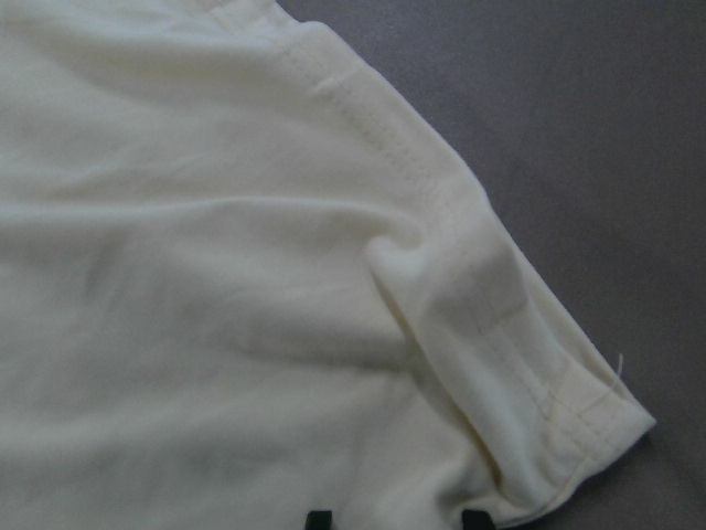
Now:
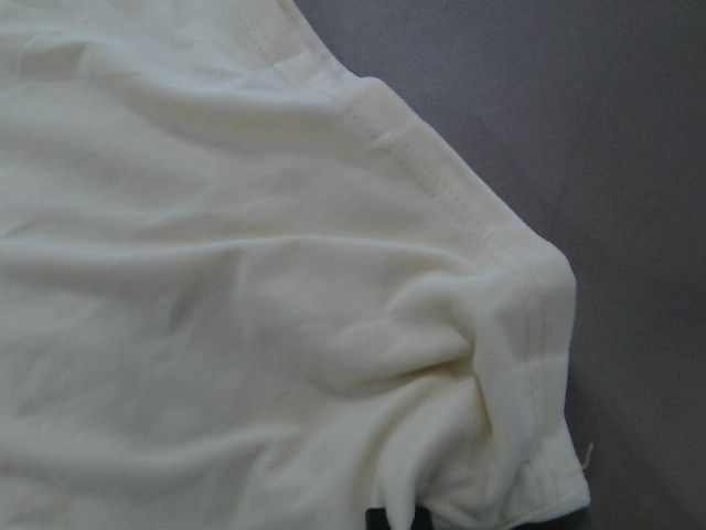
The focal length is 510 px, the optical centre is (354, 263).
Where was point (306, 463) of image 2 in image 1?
[233, 443]
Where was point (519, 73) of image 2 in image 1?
[476, 17]
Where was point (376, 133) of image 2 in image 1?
[320, 79]
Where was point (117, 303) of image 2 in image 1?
[26, 269]
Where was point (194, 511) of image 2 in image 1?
[107, 502]
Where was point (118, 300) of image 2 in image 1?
[28, 267]
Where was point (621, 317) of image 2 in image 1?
[587, 275]
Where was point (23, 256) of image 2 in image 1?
out of view
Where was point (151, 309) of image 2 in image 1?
[65, 276]
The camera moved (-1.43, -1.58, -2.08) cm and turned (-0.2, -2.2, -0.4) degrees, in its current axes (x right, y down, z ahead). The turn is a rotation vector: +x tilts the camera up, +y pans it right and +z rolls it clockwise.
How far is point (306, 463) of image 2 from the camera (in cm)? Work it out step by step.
Same point in image 1: (233, 443)
Lens distortion: small
With the camera's turn undone = (233, 443) rotated by (0.2, 2.2, 0.4) degrees = (252, 439)
Shift in x = 252 − 306 = -54 px
Pixels from centre = 252 − 354 = -102 px
Depth = (focal length × move right − pixels from centre × move ahead) ÷ shift = (510 × (-1.43) − (-102) × (-2.08)) ÷ (-54) = (-729.3 − 212.16) ÷ (-54) = -941.46 ÷ (-54) = 17.4 cm
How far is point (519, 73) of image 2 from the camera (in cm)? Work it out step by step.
Same point in image 1: (476, 17)
Lens distortion: small
With the camera's turn undone = (476, 17) rotated by (0.2, 2.2, 0.4) degrees = (499, 13)
Shift in y = 13 − 73 = -60 px
Pixels from centre = 13 − 263 = -250 px
Depth = (focal length × move down − pixels from centre × move ahead) ÷ shift = (510 × (-1.58) − (-250) × (-2.08)) ÷ (-60) = (-805.8 − 520) ÷ (-60) = -1325.8 ÷ (-60) = 22.1 cm
